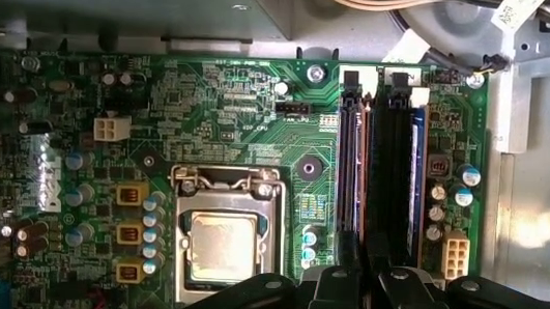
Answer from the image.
<question>Is the silver CPU chip seen at (221, 253)'s width under 7 cm?</question>
<answer>yes</answer>
<question>How far from the camera would you say the silver CPU chip seen at (221, 253) is (centimeters)? Just the number.</question>
<answer>18.8</answer>
